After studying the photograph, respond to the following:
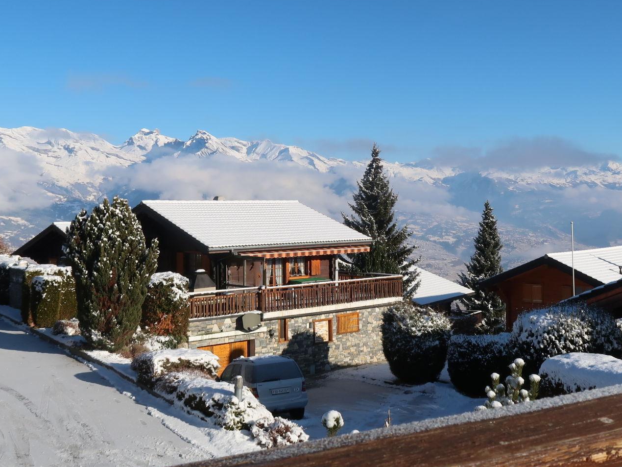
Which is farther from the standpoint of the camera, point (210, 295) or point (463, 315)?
point (463, 315)

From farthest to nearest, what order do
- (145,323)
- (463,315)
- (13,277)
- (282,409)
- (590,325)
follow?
(463,315) → (13,277) → (145,323) → (282,409) → (590,325)

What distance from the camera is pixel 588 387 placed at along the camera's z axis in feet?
35.1

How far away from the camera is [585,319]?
14.5 m

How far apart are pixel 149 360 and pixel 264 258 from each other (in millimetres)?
10855

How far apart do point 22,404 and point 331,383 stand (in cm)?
1173

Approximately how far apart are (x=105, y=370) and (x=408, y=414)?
8.43 meters

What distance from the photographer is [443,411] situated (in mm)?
18708

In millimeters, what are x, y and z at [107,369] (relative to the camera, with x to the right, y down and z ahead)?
(-5515, 3682, 19428)

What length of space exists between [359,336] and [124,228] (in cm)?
1210

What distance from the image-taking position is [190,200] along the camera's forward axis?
112ft

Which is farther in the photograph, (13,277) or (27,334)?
(13,277)

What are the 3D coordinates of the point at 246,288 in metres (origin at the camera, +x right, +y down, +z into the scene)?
(-2.44, 2.12, 26.58)

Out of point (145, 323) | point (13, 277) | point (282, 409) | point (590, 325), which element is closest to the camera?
point (590, 325)

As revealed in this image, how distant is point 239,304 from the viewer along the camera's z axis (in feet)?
86.0

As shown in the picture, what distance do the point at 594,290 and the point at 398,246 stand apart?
102 ft

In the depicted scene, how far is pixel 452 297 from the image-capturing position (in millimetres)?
47670

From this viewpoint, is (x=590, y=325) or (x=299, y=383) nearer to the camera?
(x=590, y=325)

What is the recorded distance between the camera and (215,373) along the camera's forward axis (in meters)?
19.3

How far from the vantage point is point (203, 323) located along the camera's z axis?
25.2 metres

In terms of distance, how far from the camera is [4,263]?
29.5 metres

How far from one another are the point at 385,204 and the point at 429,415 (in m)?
29.9

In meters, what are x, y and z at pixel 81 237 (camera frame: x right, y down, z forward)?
(-6.86, 0.10, 21.14)
